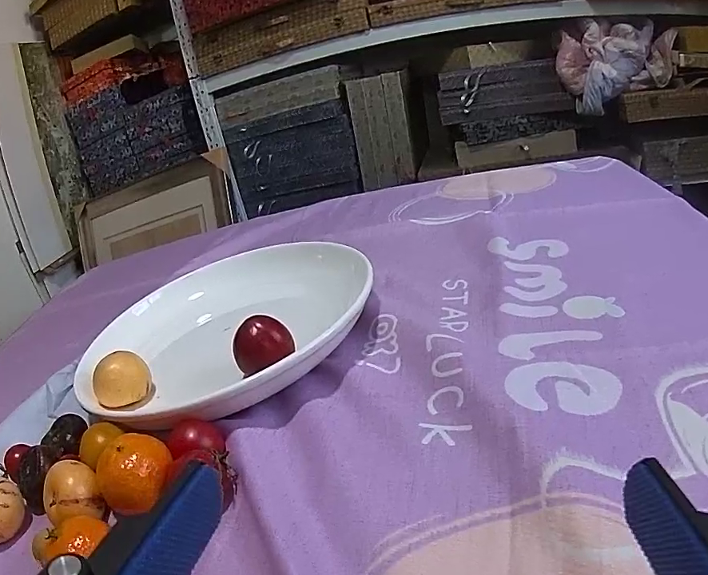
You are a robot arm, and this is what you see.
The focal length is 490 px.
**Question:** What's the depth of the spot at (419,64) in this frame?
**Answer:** Around 140.1 centimetres.

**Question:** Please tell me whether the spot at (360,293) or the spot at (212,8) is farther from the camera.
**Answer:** The spot at (212,8).

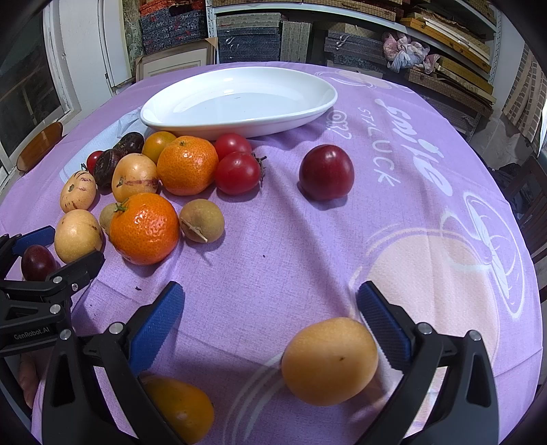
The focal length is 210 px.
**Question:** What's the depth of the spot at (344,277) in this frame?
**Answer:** Around 11.3 centimetres.

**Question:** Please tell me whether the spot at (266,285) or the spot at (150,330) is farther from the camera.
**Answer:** The spot at (266,285).

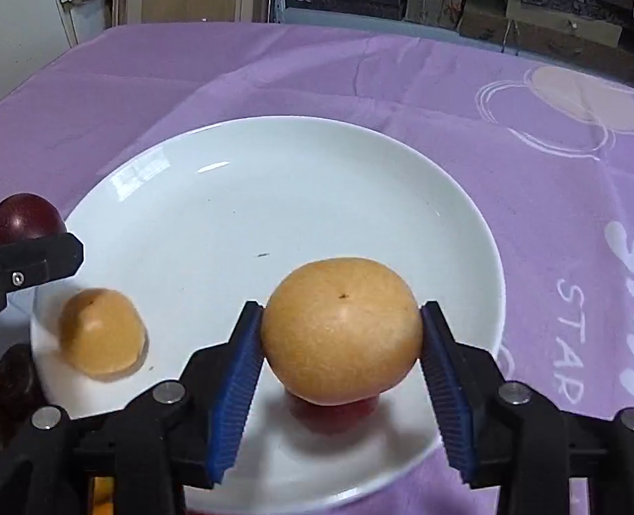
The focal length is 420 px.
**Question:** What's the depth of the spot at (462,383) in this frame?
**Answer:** Around 8.1 centimetres.

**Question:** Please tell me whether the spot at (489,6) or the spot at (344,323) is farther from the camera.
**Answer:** The spot at (489,6).

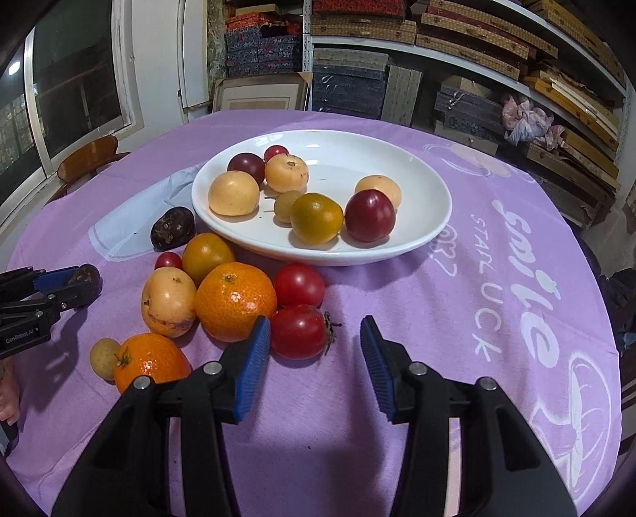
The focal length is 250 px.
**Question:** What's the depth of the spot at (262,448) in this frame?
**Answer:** Around 9.9 centimetres.

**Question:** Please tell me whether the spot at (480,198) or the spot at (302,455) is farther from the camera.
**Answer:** The spot at (480,198).

